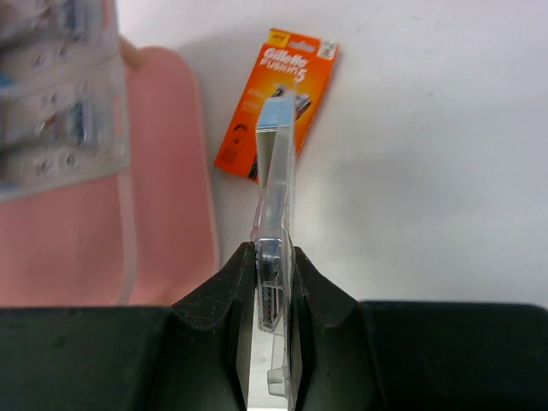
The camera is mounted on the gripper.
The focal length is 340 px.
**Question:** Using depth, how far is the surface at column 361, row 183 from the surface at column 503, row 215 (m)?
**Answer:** That's roughly 0.154 m.

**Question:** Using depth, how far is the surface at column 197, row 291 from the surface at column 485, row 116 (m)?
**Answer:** That's roughly 0.407 m.

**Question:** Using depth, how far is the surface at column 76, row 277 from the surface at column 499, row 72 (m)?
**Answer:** That's roughly 0.482 m.

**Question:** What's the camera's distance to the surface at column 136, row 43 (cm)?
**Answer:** I'd estimate 53.2 cm.

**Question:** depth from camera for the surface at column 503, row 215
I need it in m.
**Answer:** Depth: 0.360 m.

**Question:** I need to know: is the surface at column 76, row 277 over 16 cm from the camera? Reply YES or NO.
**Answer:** YES

